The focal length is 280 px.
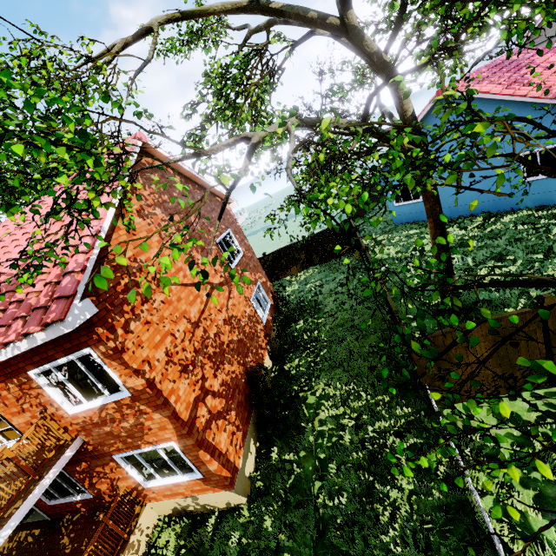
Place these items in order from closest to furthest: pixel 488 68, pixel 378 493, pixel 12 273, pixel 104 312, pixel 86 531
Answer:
pixel 104 312 → pixel 378 493 → pixel 12 273 → pixel 86 531 → pixel 488 68

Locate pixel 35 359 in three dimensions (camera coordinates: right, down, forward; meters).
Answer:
(-5.26, 1.76, 6.03)

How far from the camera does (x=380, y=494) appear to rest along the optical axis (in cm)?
626

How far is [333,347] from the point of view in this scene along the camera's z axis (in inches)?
447

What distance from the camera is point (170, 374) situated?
665cm

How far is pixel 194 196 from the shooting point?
11.0m

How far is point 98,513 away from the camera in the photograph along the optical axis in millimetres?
8531

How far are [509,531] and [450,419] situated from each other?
4.53 metres

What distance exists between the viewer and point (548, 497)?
5121 millimetres

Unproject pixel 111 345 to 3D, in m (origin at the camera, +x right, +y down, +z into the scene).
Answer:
(-3.33, 1.35, 5.57)

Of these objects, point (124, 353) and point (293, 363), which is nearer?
point (124, 353)

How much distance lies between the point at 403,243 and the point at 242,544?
16034 mm

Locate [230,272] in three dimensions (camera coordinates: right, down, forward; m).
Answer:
(-0.57, -0.07, 3.33)

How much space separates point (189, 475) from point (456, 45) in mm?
10428

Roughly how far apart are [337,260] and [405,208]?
5.73 m

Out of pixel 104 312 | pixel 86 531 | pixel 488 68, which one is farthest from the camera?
pixel 488 68

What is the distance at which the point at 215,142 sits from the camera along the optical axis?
6.11m

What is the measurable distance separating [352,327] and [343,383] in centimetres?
303

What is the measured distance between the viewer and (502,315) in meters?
6.11

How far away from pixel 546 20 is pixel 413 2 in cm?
336

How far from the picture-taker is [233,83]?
7246 mm

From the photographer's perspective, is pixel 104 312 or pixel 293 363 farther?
pixel 293 363

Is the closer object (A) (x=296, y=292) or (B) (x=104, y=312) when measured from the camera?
(B) (x=104, y=312)
